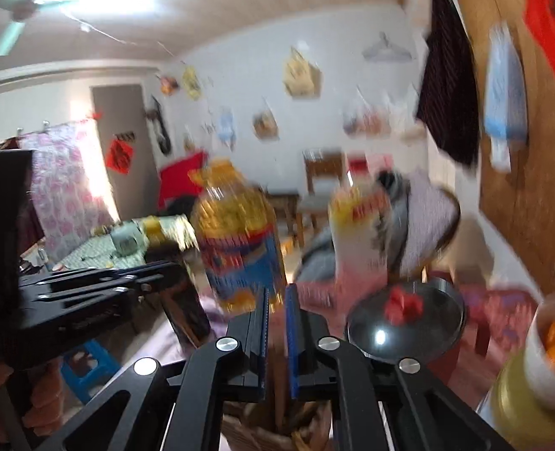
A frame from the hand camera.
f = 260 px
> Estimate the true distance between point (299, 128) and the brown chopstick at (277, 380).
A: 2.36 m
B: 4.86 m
A: 2.36 m
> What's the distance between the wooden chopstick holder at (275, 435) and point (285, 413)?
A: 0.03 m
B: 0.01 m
A: 0.03 m
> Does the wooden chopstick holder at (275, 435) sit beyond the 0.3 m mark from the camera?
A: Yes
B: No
B: No
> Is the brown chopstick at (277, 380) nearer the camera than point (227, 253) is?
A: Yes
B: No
A: Yes
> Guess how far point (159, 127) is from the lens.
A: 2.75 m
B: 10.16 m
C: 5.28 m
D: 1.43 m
A: 2.75 m
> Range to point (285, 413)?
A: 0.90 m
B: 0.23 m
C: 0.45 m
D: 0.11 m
B: 0.23 m
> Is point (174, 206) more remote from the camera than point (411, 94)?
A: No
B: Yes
B: Yes
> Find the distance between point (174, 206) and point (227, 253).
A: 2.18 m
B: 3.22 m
A: 2.18 m
